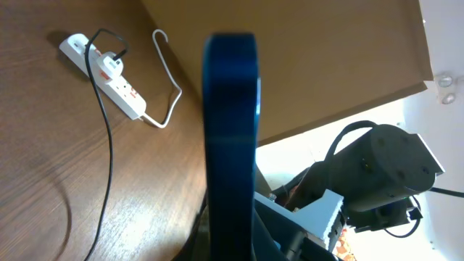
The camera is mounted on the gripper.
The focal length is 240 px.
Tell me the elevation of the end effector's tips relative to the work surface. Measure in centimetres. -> 32.5cm
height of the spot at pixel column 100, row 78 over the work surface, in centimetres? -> 2.8cm
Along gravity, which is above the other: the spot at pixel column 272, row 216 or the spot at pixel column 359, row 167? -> the spot at pixel column 359, row 167
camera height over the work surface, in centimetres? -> 36.7cm
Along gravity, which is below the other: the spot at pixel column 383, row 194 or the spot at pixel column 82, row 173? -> the spot at pixel column 82, row 173
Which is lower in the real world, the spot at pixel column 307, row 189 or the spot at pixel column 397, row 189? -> the spot at pixel column 307, row 189
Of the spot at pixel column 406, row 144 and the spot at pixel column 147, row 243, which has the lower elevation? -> the spot at pixel column 147, row 243
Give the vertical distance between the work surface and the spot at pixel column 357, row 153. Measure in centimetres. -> 39.2cm
